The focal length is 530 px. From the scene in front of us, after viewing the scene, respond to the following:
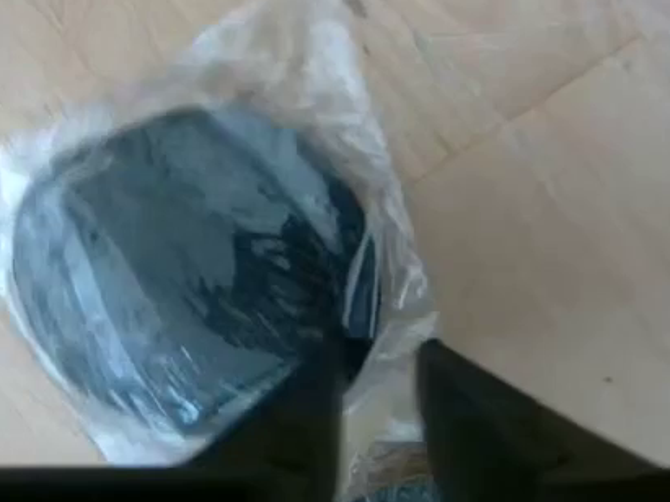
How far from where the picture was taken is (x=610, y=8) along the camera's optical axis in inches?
3.53

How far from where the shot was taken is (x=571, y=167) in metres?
0.10

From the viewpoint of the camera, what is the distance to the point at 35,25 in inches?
5.09

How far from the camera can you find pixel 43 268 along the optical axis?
0.13 metres

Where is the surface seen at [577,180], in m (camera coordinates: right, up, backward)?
(0.045, 0.013, -0.098)

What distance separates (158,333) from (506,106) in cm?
8.9

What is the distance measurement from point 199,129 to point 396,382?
0.07 metres

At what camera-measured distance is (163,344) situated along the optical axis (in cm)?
12.1

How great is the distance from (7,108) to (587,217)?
0.474 feet

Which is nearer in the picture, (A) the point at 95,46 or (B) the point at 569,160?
(B) the point at 569,160

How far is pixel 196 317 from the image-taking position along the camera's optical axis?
117 millimetres

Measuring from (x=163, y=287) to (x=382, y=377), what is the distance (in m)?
0.05

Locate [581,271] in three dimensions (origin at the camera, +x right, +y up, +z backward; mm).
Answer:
(47, -4, -102)

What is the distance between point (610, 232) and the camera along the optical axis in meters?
0.10

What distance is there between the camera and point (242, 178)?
0.11 m

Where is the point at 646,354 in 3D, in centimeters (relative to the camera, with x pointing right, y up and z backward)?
(6.0, -2.0, -10.1)

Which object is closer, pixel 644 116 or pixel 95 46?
pixel 644 116

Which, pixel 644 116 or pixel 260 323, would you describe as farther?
pixel 260 323

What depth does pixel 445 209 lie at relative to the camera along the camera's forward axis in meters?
0.11
